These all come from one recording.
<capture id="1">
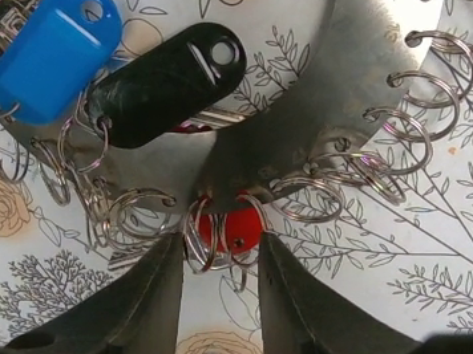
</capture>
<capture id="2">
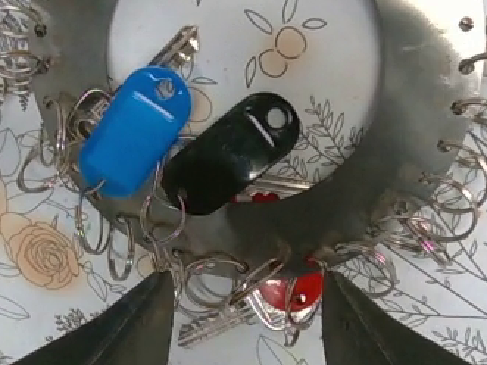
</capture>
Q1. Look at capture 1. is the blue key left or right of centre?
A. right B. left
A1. B

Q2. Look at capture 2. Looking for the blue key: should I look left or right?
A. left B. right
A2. A

